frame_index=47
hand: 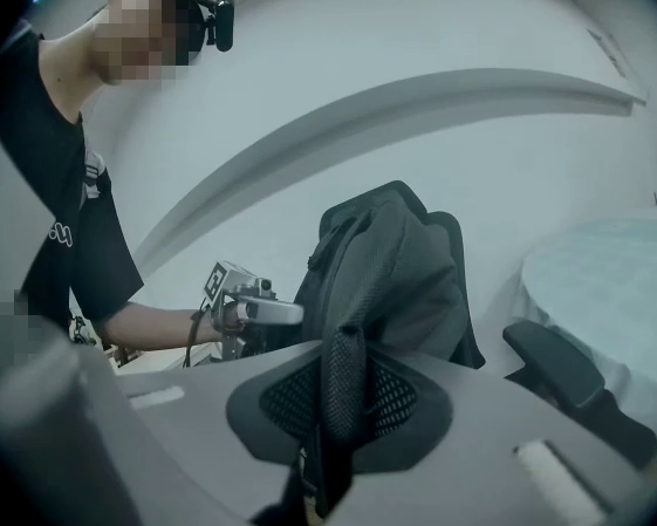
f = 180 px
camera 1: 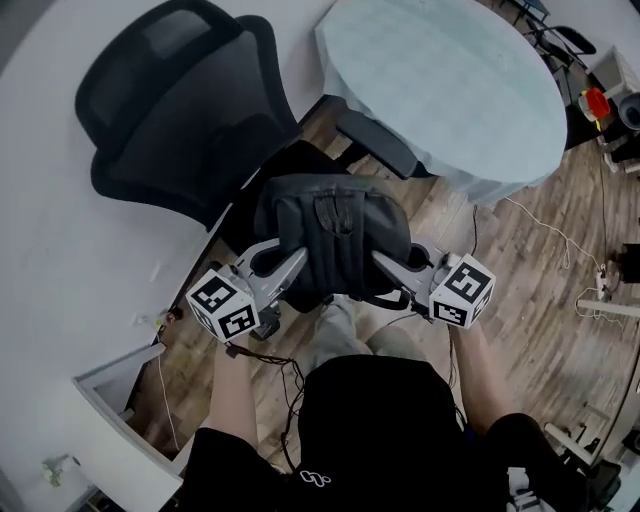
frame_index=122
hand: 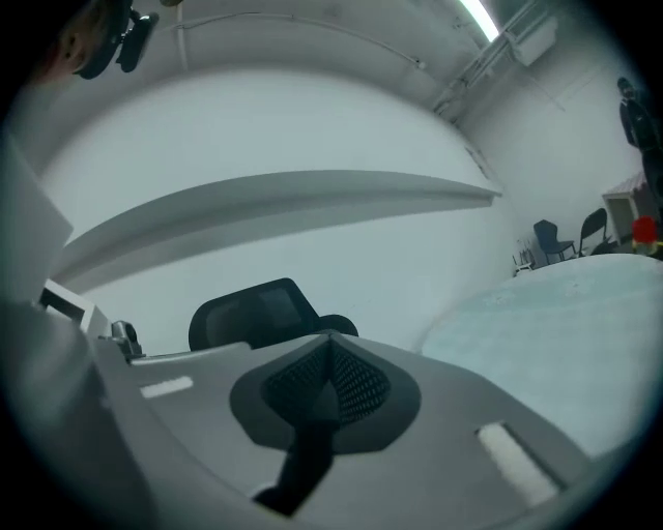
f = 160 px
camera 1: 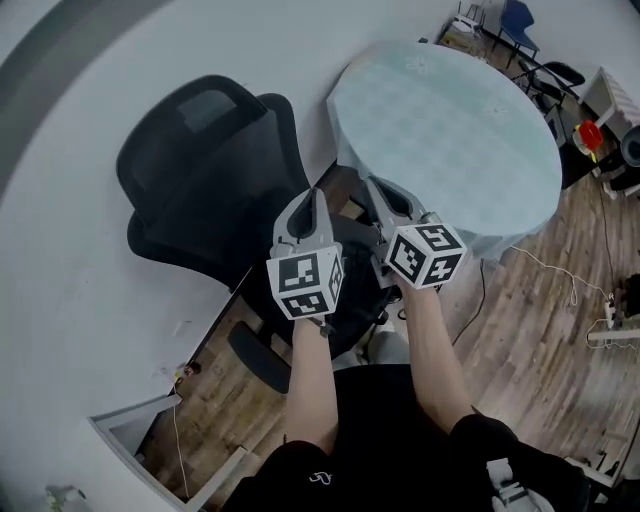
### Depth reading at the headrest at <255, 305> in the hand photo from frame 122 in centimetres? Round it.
Maybe 42 cm.

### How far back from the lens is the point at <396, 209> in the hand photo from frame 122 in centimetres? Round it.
81 cm or so.

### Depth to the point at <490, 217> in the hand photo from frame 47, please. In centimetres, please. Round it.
About 50 cm from the camera.

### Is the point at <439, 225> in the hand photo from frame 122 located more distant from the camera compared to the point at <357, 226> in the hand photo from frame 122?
Yes

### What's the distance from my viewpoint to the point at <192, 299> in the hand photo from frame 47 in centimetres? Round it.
Estimated at 90 cm.

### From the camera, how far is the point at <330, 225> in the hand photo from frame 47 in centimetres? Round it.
60 cm, roughly.

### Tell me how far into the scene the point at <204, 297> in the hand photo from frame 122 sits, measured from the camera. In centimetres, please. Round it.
The camera is 40 cm from the point at <204, 297> in the hand photo from frame 122.

